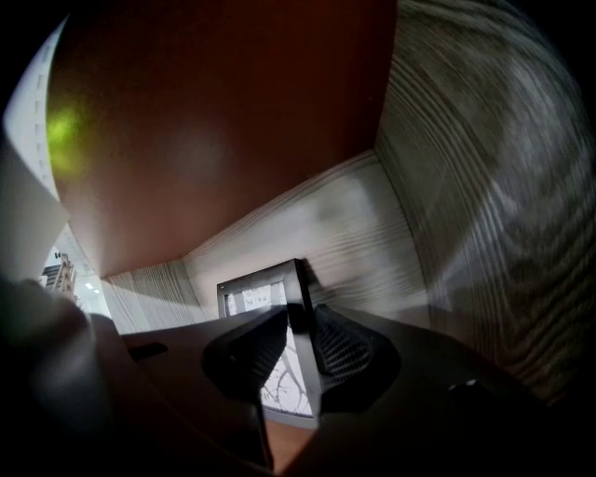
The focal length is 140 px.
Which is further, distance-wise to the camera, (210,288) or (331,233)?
(210,288)

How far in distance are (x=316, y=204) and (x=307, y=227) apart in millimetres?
20

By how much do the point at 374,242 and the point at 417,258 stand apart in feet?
0.120

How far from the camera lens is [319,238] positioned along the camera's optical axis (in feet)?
0.358

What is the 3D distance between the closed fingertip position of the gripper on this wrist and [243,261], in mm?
69

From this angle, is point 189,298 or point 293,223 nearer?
point 293,223

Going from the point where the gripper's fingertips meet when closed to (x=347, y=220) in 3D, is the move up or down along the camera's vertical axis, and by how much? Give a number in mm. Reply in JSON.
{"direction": "up", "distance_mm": 66}

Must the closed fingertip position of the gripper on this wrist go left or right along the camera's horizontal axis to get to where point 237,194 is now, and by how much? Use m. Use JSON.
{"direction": "left", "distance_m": 0.036}

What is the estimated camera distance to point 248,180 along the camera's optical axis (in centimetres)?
8.1

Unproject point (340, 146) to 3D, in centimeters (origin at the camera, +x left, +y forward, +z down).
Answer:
(-2.5, 7.7, -5.7)

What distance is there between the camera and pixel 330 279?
110 millimetres

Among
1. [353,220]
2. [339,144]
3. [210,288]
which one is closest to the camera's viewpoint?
[339,144]

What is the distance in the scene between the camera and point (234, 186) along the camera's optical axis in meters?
0.081

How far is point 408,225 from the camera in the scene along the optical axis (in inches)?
3.42

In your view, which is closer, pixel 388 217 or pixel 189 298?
pixel 388 217

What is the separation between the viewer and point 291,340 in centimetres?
10.7

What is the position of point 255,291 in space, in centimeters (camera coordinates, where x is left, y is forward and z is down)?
(4.0, 12.0, 4.8)

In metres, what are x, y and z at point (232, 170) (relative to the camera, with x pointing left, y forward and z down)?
(0.035, 0.065, -0.036)

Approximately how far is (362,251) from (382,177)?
0.185 feet

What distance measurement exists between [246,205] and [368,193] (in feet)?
0.319

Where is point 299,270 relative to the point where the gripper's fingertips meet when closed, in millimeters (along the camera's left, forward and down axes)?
(-7, 4, -27)

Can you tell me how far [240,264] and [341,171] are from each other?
131 mm

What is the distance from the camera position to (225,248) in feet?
0.490

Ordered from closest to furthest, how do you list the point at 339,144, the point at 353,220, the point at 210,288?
the point at 339,144, the point at 353,220, the point at 210,288

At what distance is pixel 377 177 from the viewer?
0.090 metres

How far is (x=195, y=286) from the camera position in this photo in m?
0.194

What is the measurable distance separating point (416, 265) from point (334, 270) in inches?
2.52
